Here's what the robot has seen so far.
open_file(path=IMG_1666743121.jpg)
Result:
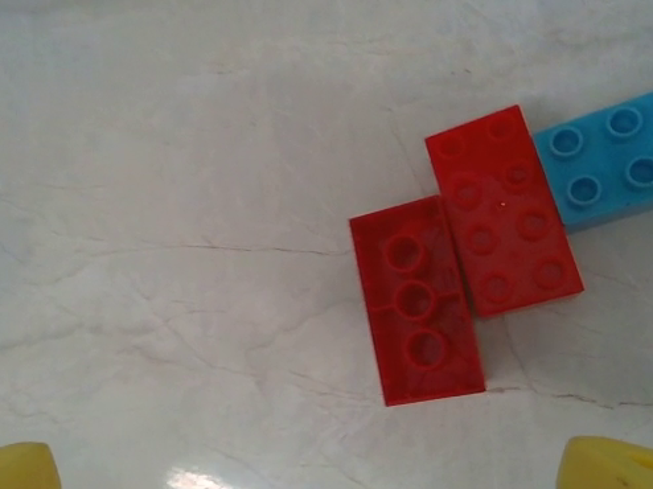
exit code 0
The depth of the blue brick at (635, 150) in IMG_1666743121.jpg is 0.152 m.
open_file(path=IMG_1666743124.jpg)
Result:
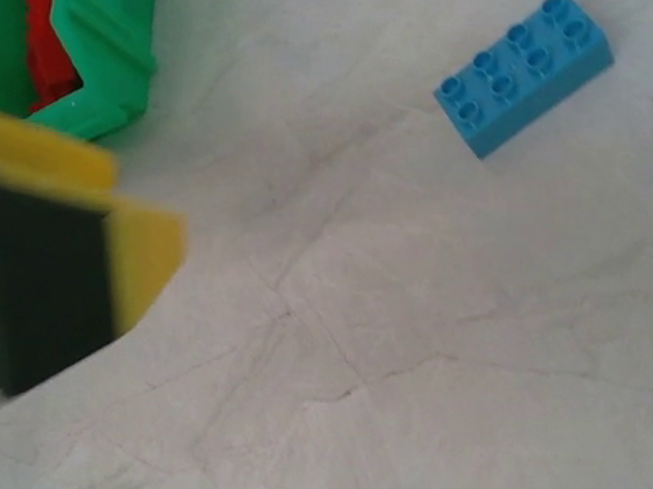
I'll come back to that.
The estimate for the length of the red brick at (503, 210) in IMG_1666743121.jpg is 0.063 m.
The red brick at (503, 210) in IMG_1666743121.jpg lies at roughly 0.163 m from the camera.
